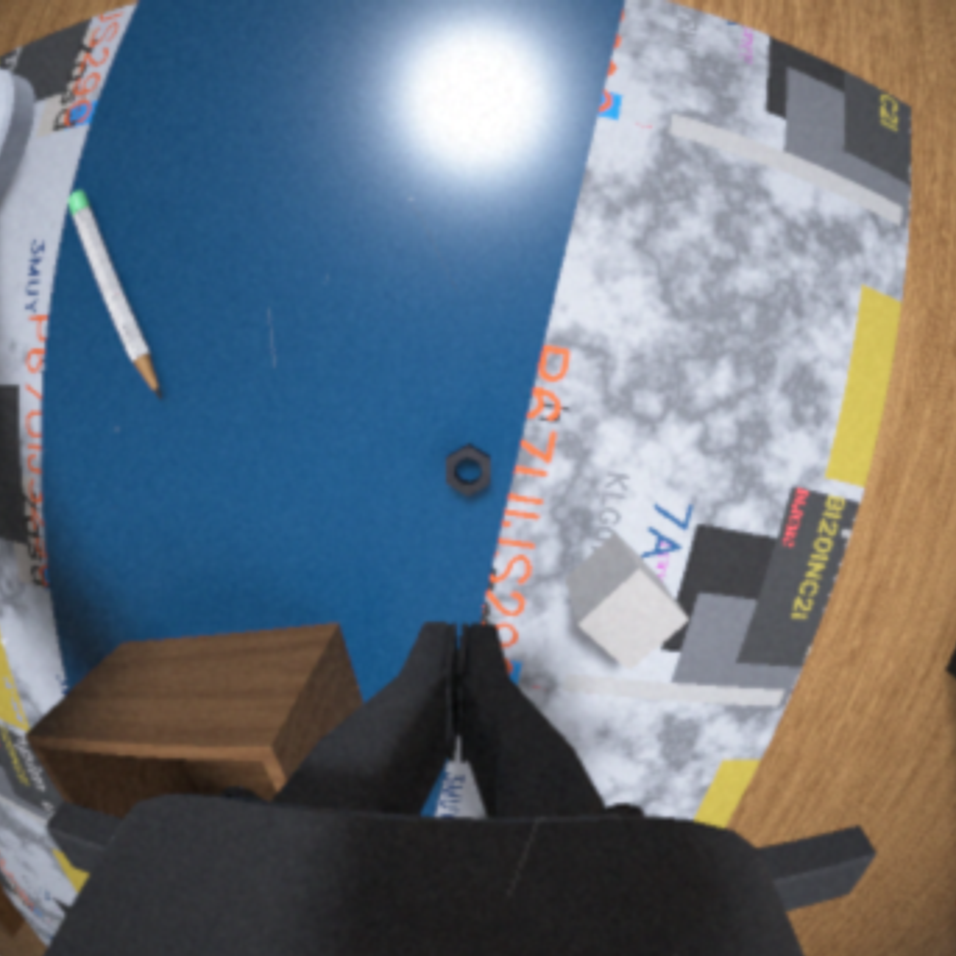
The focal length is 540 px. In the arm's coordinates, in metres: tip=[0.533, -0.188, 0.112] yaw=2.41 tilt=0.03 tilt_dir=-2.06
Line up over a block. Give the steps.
Block: pixel (622, 603)
Spot straight below the gripper: (481, 502)
Offset right in the picture ≈ 0.048 m
Offset up in the picture ≈ -0.024 m
Picture right, in the arm's axes = (cos(yaw), sin(yaw)) = (cos(2.41), sin(2.41)) = (-0.744, 0.668)
Picture up, in the arm's axes = (-sin(yaw), cos(yaw)) = (-0.668, -0.744)
Move = offset right * picture right + offset up * picture up = 0.048 * (-0.744, 0.668) + (-0.024) * (-0.668, -0.744) = (-0.020, 0.050) m
Target = tip + move = (0.533, -0.188) + (-0.020, 0.050) = (0.513, -0.138) m
Distance to move = sqrt((-0.020)^2 + 0.050^2) = 0.054 m
Lined up to begin with (within 0.02 m)? 0.054 >= 0.02, so no
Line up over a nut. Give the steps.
Nut: pixel (466, 483)
Spot straight below the gripper: (481, 502)
Offset right in the picture ≈ -0.006 m
Offset up in the picture ≈ 0.008 m
Picture right, in the arm's axes = (cos(yaw), sin(yaw)) = (cos(2.41), sin(2.41)) = (-0.744, 0.668)
Picture up, in the arm's axes = (-sin(yaw), cos(yaw)) = (-0.668, -0.744)
Move = offset right * picture right + offset up * picture up = -0.006 * (-0.744, 0.668) + 0.008 * (-0.668, -0.744) = (-0.001, -0.010) m
Target = tip + move = (0.533, -0.188) + (-0.001, -0.010) = (0.532, -0.198) m
Distance to move = sqrt((-0.001)^2 + (-0.010)^2) = 0.010 m
Lined up to begin with (within 0.02 m)? 0.010 < 0.02, so yes
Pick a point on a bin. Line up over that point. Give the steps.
Bin: pixel (196, 714)
Spot straight below the gripper: (481, 502)
Offset right in the picture ≈ -0.100 m
Offset up in the picture ≈ -0.061 m
Picture right, in the arm's axes = (cos(yaw), sin(yaw)) = (cos(2.41), sin(2.41)) = (-0.744, 0.668)
Picture up, in the arm's axes = (-sin(yaw), cos(yaw)) = (-0.668, -0.744)
Move = offset right * picture right + offset up * picture up = -0.100 * (-0.744, 0.668) + (-0.061) * (-0.668, -0.744) = (0.115, -0.021) m
Target = tip + move = (0.533, -0.188) + (0.115, -0.021) = (0.648, -0.209) m
Distance to move = sqrt(0.115^2 + (-0.021)^2) = 0.117 m
Lined up to begin with (within 0.02 m)? 0.117 >= 0.02, so no
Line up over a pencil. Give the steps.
Pencil: pixel (112, 288)
Spot straight below the gripper: (481, 502)
Offset right in the picture ≈ -0.157 m
Offset up in the picture ≈ 0.094 m
Picture right, in the arm's axes = (cos(yaw), sin(yaw)) = (cos(2.41), sin(2.41)) = (-0.744, 0.668)
Picture up, in the arm's axes = (-sin(yaw), cos(yaw)) = (-0.668, -0.744)
Move = offset right * picture right + offset up * picture up = -0.157 * (-0.744, 0.668) + 0.094 * (-0.668, -0.744) = (0.054, -0.175) m
Target = tip + move = (0.533, -0.188) + (0.054, -0.175) = (0.587, -0.363) m
Distance to move = sqrt(0.054^2 + (-0.175)^2) = 0.183 m
Lined up to begin with (within 0.02 m)? 0.183 >= 0.02, so no
